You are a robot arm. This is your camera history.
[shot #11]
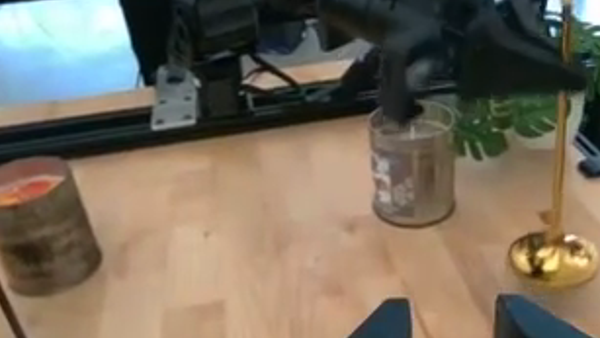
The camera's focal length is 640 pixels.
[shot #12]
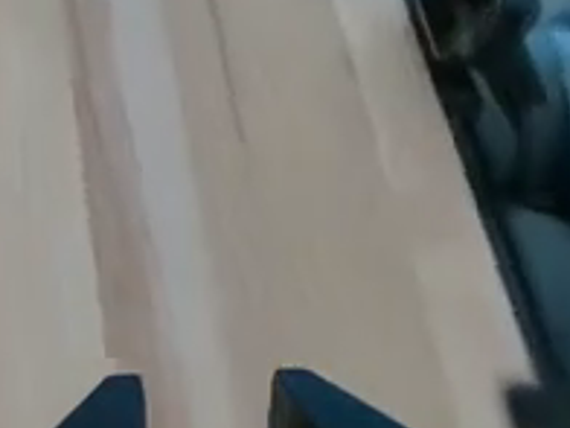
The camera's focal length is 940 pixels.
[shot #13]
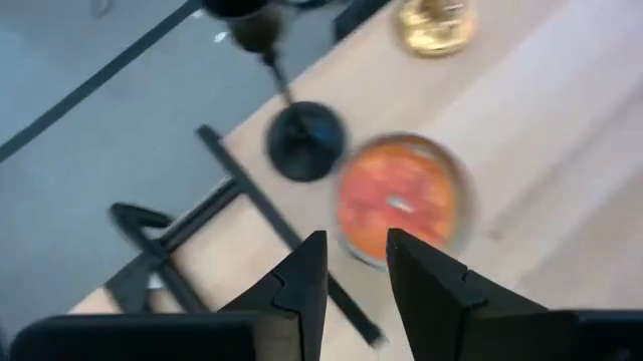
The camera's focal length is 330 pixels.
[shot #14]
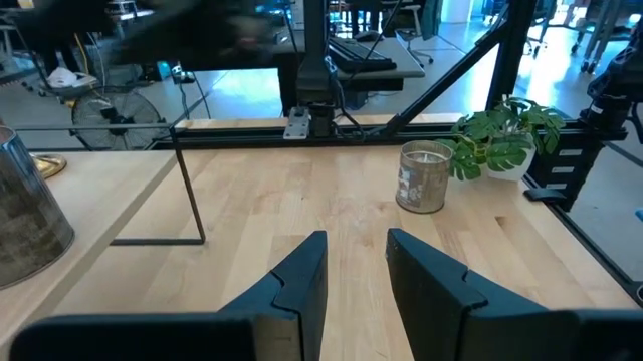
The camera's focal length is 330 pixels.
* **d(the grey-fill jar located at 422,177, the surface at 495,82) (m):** 0.314
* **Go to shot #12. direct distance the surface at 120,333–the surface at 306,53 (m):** 0.184
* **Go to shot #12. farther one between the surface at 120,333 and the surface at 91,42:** surface at 91,42
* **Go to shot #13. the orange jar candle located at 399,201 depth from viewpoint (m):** 0.176
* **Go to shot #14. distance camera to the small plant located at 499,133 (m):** 0.538
